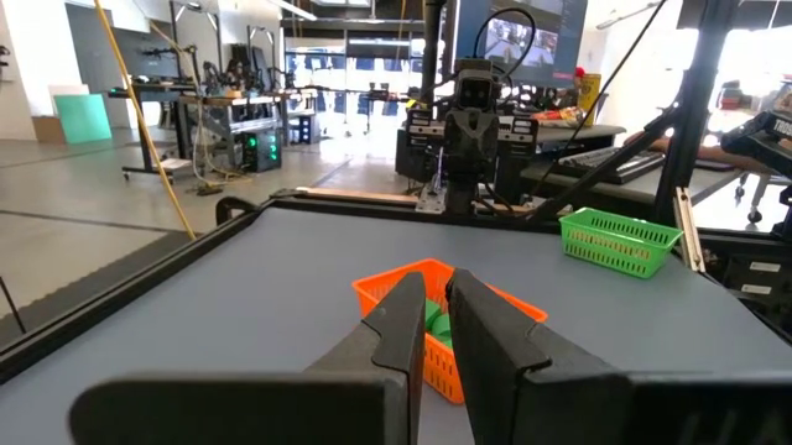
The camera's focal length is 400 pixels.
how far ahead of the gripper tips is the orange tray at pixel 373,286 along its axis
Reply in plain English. The forward offset of the orange tray at pixel 373,286 from the gripper's fingertips along the gripper's pointing direction is 26.1 cm.
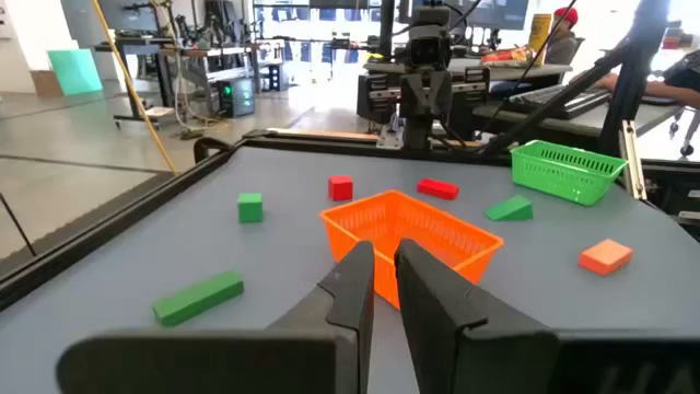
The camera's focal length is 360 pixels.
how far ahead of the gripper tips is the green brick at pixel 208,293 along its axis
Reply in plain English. The forward offset of the green brick at pixel 208,293 from the gripper's fingertips along the gripper's pointing direction is 17.4 cm.
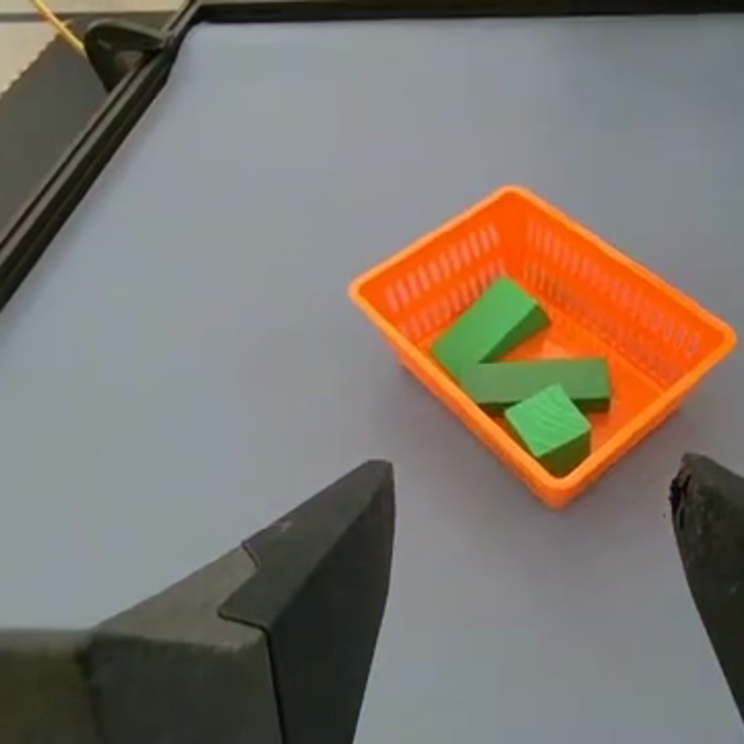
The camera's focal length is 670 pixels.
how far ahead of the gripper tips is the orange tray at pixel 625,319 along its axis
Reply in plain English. The forward offset of the orange tray at pixel 625,319 from the gripper's fingertips along the gripper's pointing direction is 23.3 cm.
